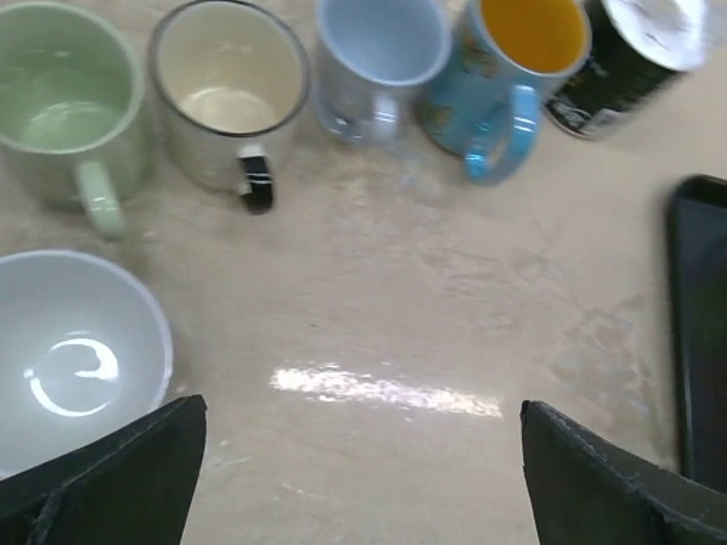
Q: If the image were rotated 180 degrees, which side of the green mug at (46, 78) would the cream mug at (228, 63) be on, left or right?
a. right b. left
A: b. left
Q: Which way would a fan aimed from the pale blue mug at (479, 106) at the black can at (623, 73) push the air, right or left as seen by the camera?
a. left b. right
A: b. right
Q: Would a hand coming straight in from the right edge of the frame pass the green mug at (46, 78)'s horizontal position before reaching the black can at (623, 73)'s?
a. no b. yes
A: a. no
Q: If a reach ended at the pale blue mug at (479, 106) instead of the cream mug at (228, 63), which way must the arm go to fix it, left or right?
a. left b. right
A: a. left
